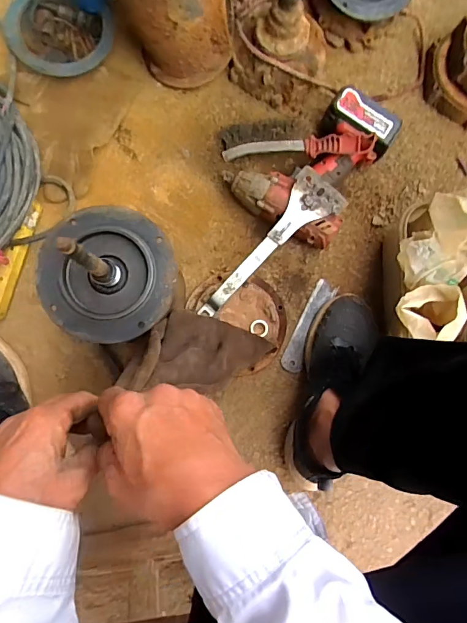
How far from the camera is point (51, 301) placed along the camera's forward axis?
1.563 ft

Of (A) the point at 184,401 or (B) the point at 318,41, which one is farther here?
(B) the point at 318,41

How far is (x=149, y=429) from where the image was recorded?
28.4 cm

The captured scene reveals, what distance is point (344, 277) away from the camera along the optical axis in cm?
70.0

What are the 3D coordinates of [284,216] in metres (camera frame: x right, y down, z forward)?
(0.074, -0.137, 0.643)

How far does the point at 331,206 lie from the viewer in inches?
25.04

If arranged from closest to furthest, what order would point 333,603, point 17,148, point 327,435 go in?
point 333,603 < point 327,435 < point 17,148

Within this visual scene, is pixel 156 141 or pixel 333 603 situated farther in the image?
pixel 156 141

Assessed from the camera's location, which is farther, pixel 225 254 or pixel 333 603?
pixel 225 254

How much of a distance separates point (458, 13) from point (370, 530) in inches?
33.82

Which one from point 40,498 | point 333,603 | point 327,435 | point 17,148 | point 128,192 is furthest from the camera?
point 128,192

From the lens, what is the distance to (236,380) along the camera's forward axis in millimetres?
676

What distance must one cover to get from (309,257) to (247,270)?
0.122 metres

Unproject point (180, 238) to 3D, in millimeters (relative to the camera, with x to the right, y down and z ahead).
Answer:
(-82, -113, 686)

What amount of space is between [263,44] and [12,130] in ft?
1.244

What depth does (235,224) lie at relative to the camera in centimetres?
69.7

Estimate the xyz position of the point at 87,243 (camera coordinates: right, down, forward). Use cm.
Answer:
(-16.0, -7.5, 48.7)

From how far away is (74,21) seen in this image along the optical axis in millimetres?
678

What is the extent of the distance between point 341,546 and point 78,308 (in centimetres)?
51.6

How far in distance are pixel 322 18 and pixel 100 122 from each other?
0.397 m

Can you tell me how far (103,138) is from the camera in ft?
2.205

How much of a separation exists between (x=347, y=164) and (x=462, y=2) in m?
0.394

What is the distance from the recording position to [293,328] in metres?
0.684
